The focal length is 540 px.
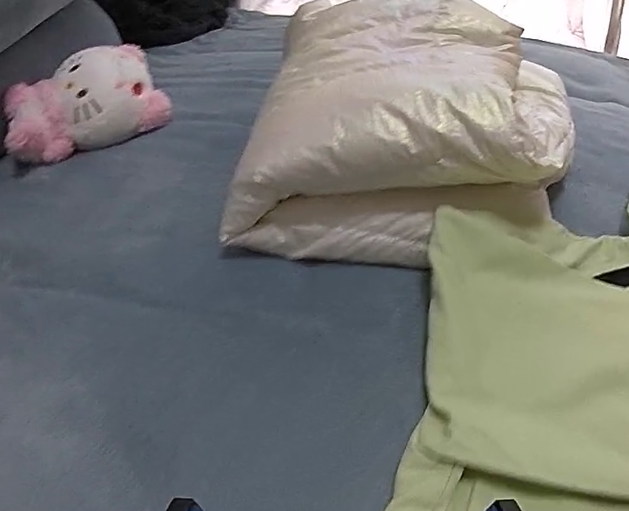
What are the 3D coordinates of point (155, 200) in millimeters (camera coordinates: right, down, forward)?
(-164, -61, 543)

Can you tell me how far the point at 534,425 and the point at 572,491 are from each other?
0.152 feet

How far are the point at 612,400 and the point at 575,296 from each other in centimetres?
10.2

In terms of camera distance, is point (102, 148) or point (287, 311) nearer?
point (287, 311)

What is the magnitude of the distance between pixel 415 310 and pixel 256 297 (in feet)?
0.395

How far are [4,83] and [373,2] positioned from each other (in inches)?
19.95

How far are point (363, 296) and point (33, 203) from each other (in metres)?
0.413

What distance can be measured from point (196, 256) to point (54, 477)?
230 mm

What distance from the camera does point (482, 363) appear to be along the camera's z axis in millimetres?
328

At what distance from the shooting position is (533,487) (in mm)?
253

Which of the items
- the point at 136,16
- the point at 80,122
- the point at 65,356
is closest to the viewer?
the point at 65,356

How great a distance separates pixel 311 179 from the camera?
1.345 feet

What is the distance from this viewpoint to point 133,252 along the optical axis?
46.8cm

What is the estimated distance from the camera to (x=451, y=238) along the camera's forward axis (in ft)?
1.270

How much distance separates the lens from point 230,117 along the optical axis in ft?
2.317

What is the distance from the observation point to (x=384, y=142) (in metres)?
0.385

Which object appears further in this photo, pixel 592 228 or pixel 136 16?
pixel 136 16

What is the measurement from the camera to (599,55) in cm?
105.7

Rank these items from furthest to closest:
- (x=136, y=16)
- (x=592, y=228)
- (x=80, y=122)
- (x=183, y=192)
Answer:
1. (x=136, y=16)
2. (x=80, y=122)
3. (x=183, y=192)
4. (x=592, y=228)

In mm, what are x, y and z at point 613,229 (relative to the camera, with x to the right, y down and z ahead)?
(294, -39, 477)

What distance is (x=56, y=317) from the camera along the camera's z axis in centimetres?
40.0

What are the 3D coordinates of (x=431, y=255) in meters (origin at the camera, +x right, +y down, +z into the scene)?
(0.084, -0.001, 0.380)

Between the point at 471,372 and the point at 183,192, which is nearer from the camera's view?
the point at 471,372
